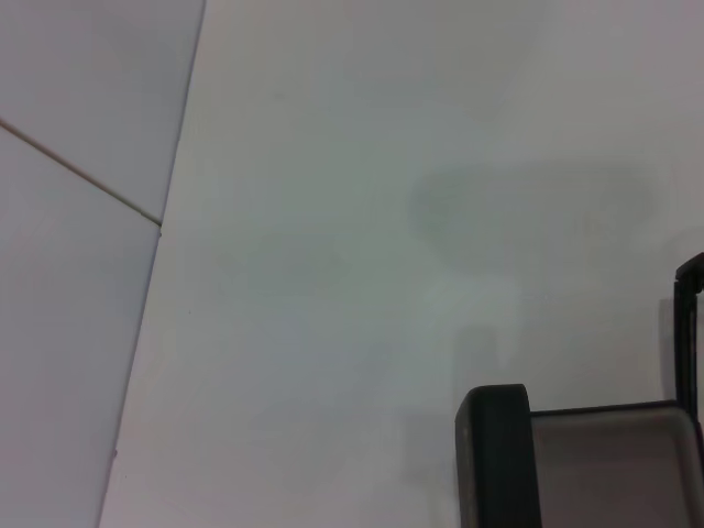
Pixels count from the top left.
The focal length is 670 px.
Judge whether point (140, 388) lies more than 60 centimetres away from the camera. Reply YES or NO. NO
